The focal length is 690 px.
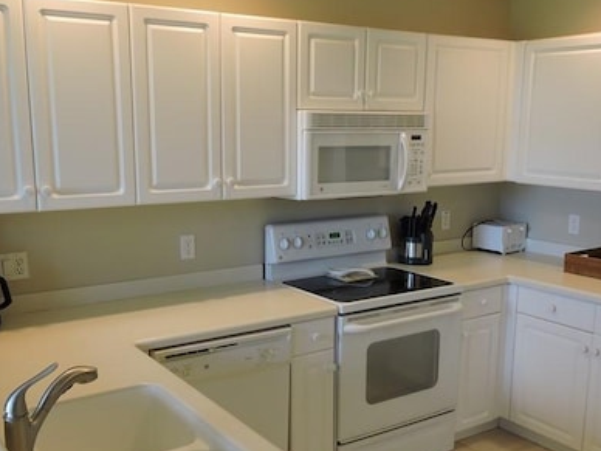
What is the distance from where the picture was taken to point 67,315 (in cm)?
278

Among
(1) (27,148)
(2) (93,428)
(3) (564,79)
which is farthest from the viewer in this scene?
(3) (564,79)

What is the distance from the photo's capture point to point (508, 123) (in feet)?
12.5

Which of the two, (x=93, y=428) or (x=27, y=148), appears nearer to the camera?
(x=93, y=428)

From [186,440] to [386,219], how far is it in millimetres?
2156

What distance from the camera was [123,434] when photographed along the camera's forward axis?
6.30ft

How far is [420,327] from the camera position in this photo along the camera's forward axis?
10.3ft

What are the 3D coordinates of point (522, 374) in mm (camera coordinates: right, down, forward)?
(1144, 765, 3492)

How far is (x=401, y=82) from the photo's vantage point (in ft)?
11.1

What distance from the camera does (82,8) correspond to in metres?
2.51

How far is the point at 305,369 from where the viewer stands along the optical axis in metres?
2.86

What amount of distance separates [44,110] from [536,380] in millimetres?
2587

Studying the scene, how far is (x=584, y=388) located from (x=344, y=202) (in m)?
1.50

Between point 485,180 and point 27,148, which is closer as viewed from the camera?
point 27,148

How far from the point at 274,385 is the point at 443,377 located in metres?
0.95

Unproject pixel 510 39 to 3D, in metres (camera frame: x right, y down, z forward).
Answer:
(1.24, -1.09, 4.15)

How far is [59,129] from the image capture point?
2513mm

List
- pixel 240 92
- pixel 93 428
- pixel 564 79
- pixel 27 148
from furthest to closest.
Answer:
pixel 564 79 → pixel 240 92 → pixel 27 148 → pixel 93 428

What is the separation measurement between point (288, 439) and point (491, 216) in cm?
216

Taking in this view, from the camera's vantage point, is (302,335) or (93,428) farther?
(302,335)

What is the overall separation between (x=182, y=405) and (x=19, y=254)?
1297 mm

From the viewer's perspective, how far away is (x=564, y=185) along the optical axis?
356cm

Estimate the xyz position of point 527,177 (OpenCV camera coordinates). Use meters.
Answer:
(1.23, -0.26, 3.74)
